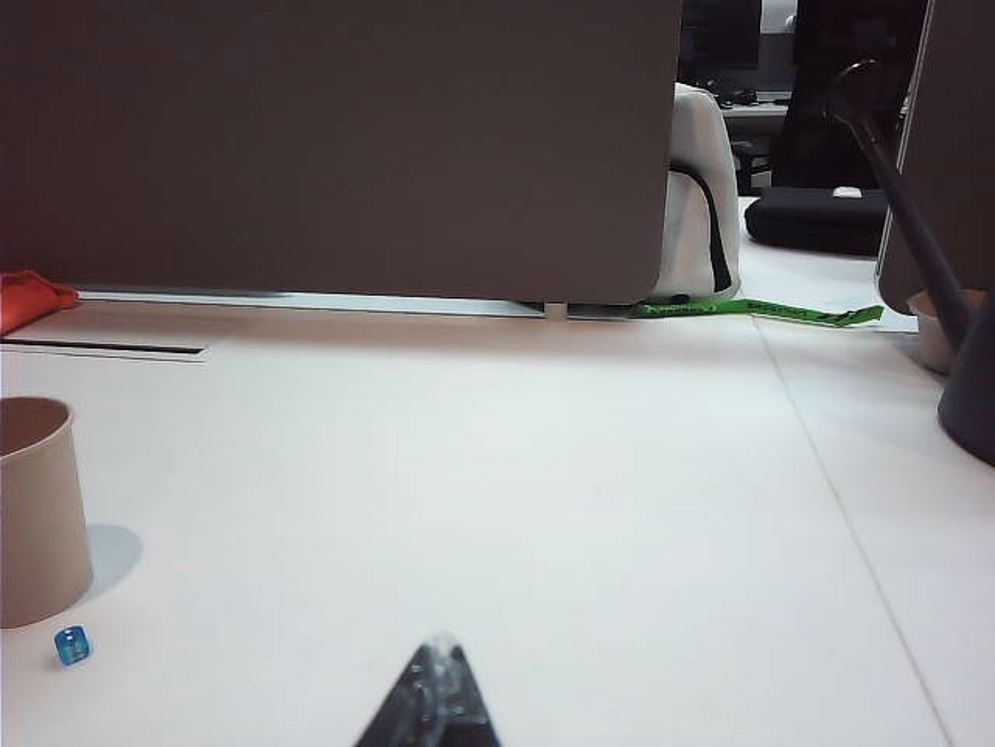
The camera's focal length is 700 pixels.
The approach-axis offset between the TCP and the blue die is 14.0 cm.
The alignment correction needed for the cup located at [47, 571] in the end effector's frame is 21.3 cm left and 17.6 cm down.
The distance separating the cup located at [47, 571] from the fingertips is 32.5 cm.
